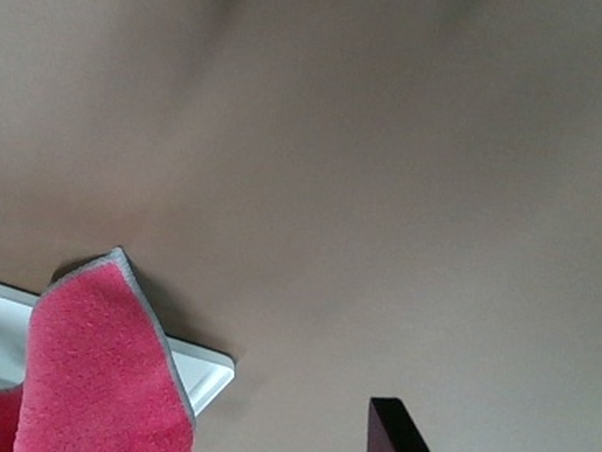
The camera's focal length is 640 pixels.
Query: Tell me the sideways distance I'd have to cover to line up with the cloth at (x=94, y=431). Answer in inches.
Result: left by 2.2
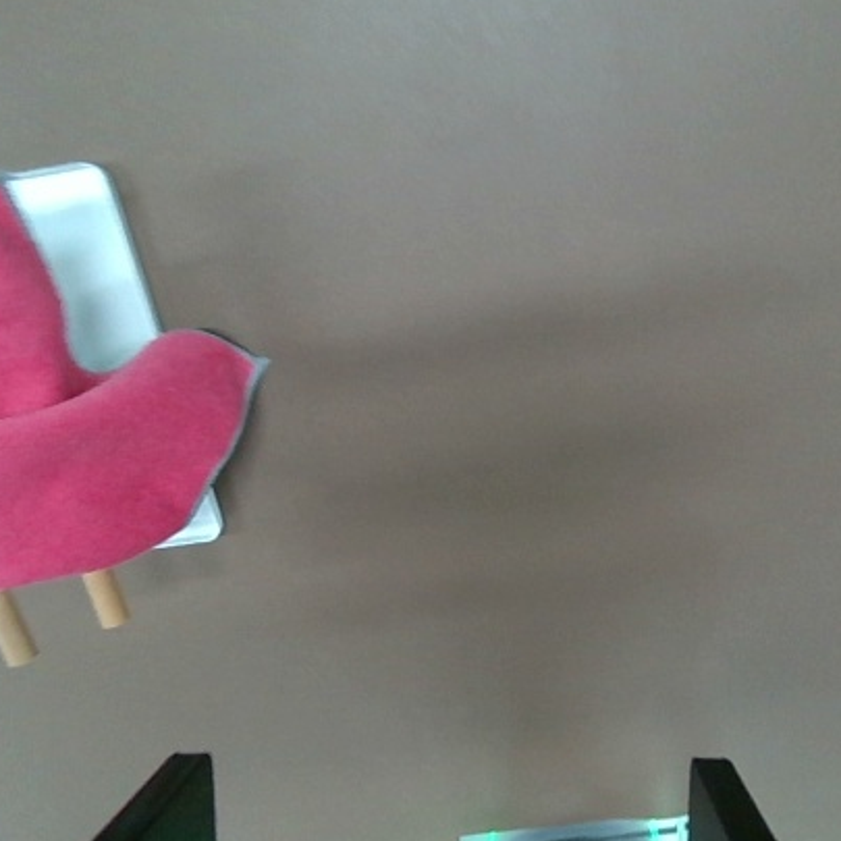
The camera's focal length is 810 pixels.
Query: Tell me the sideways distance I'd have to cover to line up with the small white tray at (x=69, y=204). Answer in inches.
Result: left by 9.6
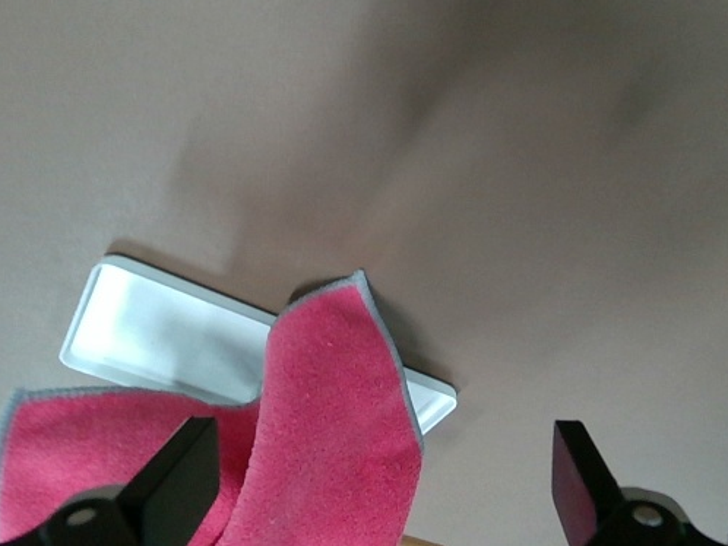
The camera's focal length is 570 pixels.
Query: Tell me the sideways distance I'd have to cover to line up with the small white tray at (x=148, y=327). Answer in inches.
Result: left by 6.3
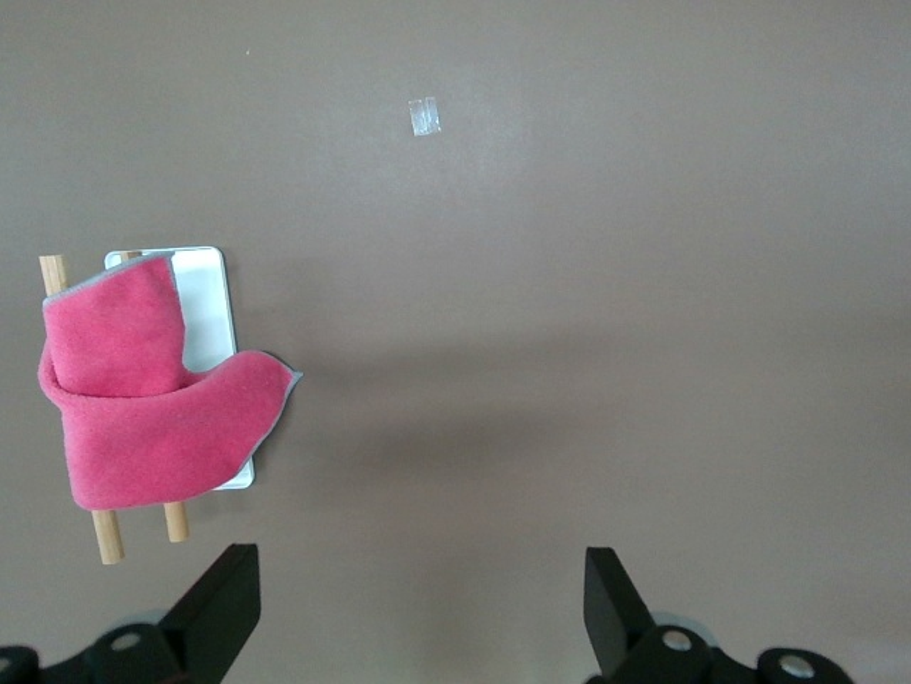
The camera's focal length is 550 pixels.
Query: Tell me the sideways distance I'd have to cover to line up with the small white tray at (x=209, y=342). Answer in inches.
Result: left by 9.2
